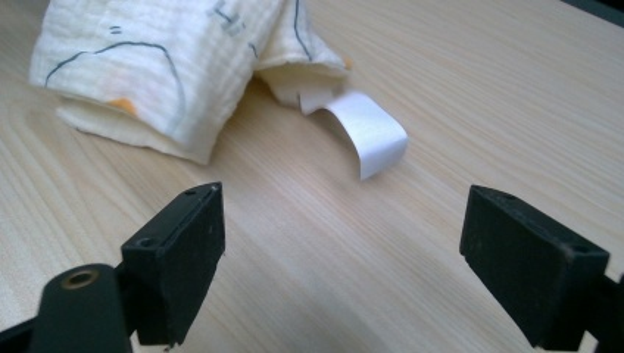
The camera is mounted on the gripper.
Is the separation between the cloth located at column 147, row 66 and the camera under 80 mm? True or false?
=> False
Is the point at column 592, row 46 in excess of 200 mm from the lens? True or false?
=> True
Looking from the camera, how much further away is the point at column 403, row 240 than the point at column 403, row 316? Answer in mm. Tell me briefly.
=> Around 22 mm, I think.
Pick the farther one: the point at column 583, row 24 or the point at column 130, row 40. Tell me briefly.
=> I'd go with the point at column 583, row 24.
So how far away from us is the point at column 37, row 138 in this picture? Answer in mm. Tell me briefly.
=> Somewhere near 163 mm.
